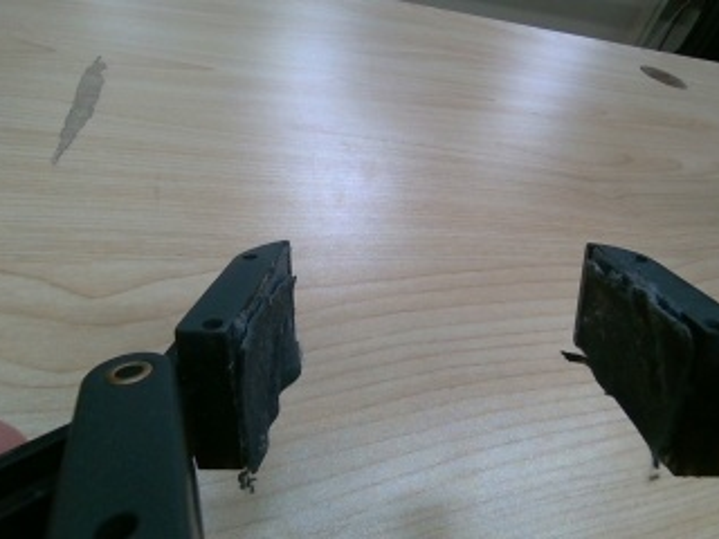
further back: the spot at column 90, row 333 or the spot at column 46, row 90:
spot at column 46, row 90
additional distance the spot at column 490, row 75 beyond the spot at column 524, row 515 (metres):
0.228
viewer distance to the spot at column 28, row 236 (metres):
0.155
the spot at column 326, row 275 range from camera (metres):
0.169
